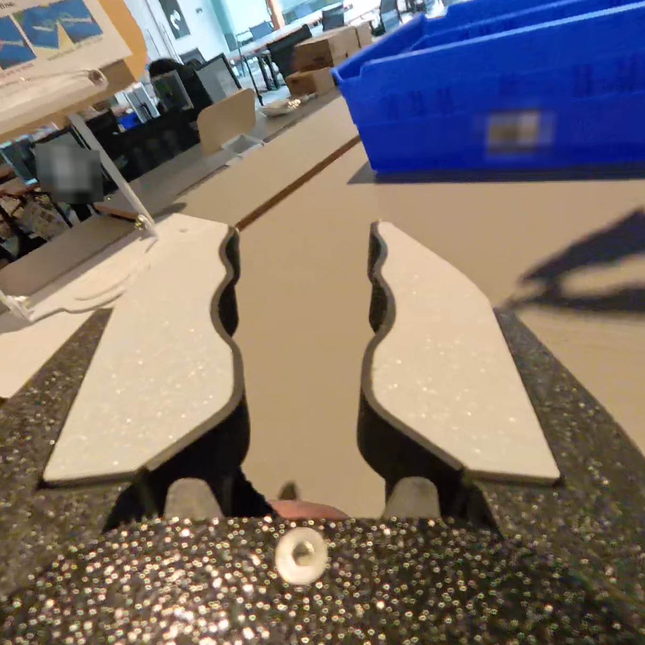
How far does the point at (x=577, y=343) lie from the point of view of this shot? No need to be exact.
8 in.
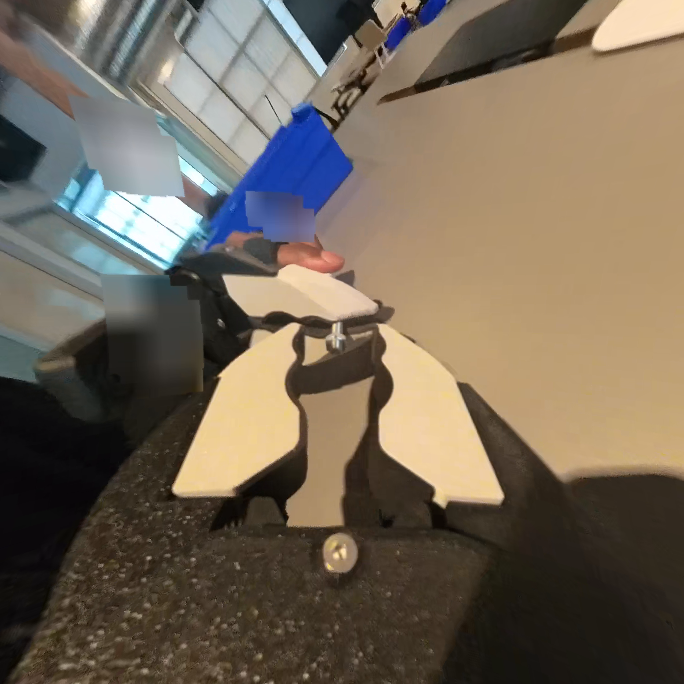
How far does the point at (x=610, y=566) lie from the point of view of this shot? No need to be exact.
4 in.
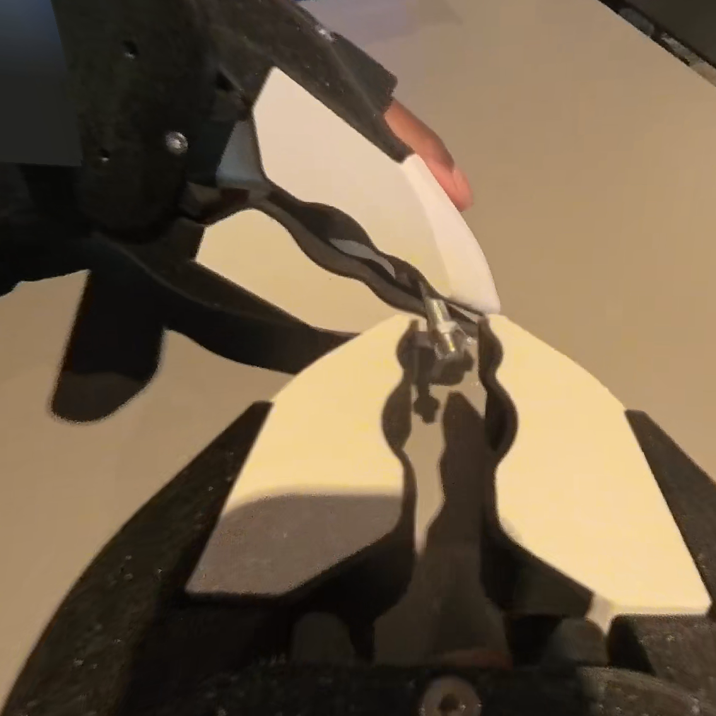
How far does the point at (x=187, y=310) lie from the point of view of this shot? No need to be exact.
10 in.
